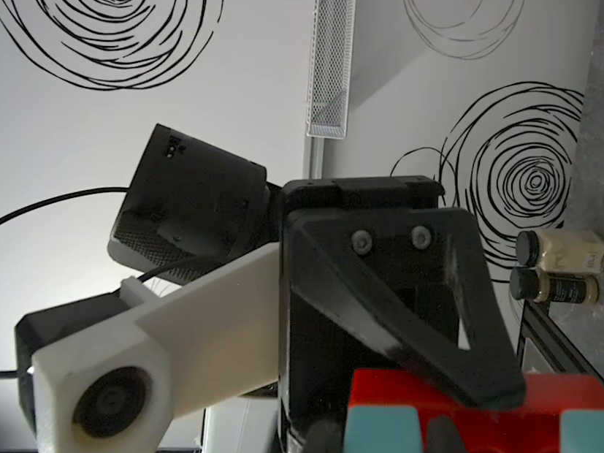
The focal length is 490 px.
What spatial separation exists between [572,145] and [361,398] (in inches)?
29.70

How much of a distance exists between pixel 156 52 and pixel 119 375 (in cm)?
63.3

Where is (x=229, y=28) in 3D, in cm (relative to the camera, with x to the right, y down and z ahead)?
(-10.0, -26.5, 69.4)

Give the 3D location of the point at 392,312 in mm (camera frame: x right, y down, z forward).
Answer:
(24, 20, 130)

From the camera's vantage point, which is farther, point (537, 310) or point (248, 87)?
point (537, 310)

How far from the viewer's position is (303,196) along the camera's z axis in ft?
0.59

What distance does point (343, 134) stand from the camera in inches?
26.35

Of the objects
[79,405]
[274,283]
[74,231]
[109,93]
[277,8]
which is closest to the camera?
[79,405]

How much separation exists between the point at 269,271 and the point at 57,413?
0.224 feet

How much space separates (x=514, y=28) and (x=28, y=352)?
72.0 cm

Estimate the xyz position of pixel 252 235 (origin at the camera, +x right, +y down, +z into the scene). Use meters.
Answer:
(-0.022, 0.003, 0.244)

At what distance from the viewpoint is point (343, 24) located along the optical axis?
0.63 metres

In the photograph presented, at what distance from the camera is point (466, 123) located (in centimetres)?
72.4

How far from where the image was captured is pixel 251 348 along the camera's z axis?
0.18 metres

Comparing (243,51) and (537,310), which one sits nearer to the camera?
(243,51)

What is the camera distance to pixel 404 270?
161 mm

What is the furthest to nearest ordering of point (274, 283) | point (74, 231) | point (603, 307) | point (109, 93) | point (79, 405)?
point (74, 231)
point (109, 93)
point (603, 307)
point (274, 283)
point (79, 405)

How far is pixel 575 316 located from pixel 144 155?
64.1cm

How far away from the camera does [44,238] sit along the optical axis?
0.80 m

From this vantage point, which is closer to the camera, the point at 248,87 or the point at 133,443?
the point at 133,443

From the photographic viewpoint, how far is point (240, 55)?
0.70 metres

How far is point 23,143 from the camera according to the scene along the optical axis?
0.76m

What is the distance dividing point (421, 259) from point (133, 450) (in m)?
0.10
